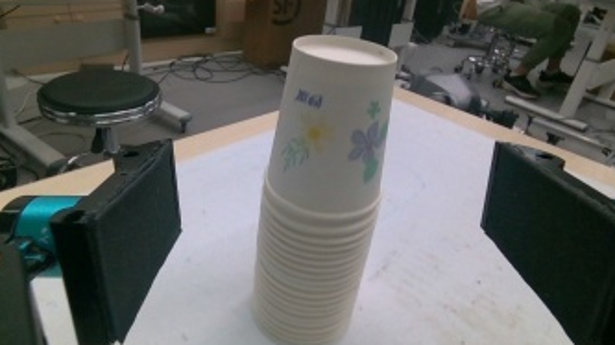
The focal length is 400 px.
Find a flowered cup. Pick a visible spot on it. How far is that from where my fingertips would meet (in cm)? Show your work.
Where the fingertips would meet: at (329, 184), depth ~ 11.4 cm
Flowered cup: at (335, 111), depth ~ 19.0 cm
Ahead = object depth - fingertip depth = 19.0 - 11.4 = 7.6 cm
Right of the fingertips ~ 0.9 cm
Down from the fingertips ~ -2.9 cm
Distance = sqrt(ahead**2 + right**2 + down**2) = sqrt(7.6**2 + 0.9**2 + (-2.9)**2) = 8.2 cm
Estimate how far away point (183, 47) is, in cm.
268.6
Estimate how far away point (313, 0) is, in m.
2.62
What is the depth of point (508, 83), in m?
2.93
